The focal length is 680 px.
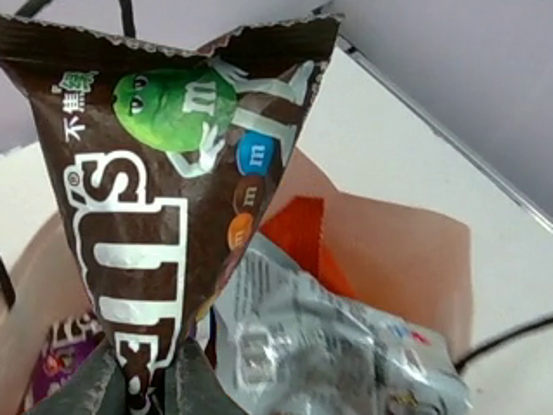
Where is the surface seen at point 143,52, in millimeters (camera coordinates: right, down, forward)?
(-23, -26, 117)

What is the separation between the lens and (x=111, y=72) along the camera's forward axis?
11.8 centimetres

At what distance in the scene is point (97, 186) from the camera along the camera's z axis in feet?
0.38

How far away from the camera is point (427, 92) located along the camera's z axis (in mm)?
782

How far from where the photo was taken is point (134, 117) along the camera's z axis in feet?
0.38

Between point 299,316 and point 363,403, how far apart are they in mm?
36

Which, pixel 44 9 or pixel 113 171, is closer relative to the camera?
pixel 113 171

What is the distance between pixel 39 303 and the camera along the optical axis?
0.24 metres

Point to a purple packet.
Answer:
(68, 355)

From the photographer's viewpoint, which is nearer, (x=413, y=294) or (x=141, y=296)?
(x=141, y=296)

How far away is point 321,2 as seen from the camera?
31.97 inches

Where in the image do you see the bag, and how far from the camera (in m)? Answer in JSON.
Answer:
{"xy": [399, 243], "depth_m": 0.284}

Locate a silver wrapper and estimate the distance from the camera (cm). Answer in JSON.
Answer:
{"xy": [344, 355], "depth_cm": 23.0}

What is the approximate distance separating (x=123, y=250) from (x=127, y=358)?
0.02 metres

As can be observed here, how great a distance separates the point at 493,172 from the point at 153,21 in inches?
14.49

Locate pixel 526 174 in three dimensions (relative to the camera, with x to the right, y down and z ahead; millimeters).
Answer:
(250, -31, 740)

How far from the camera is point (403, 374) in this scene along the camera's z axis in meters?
0.23

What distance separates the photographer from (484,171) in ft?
2.38

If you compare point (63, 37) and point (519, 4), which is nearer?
point (63, 37)

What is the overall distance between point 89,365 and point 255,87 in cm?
5.8
